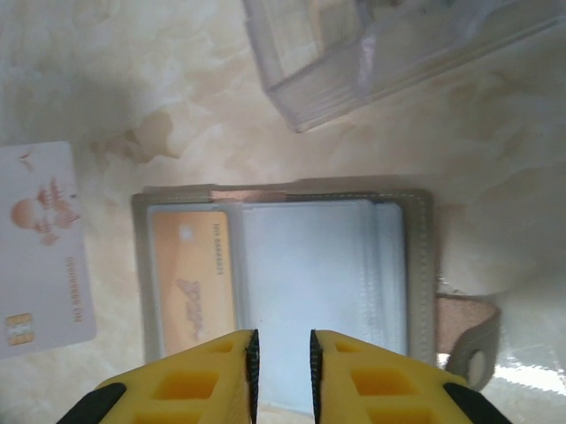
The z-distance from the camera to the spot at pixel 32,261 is 5 in.
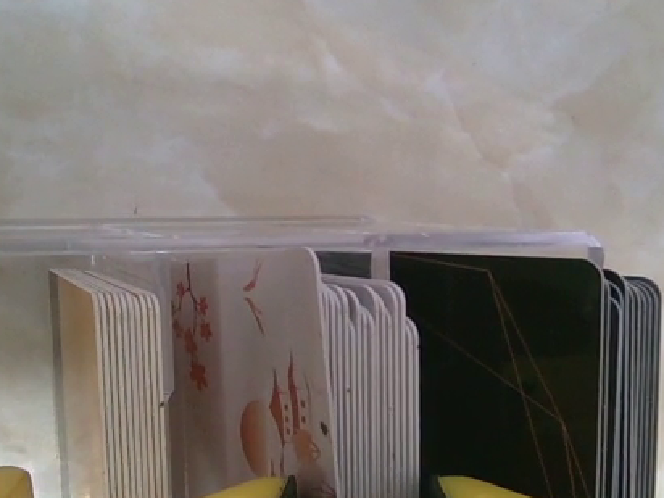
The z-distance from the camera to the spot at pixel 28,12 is 5 in.
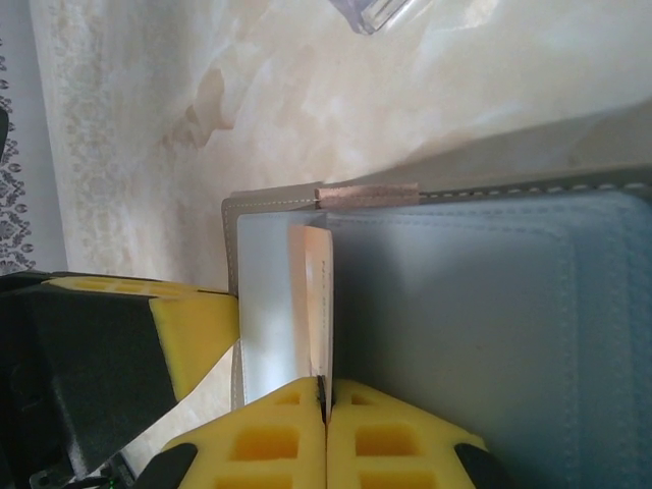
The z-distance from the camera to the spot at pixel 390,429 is 3 in.
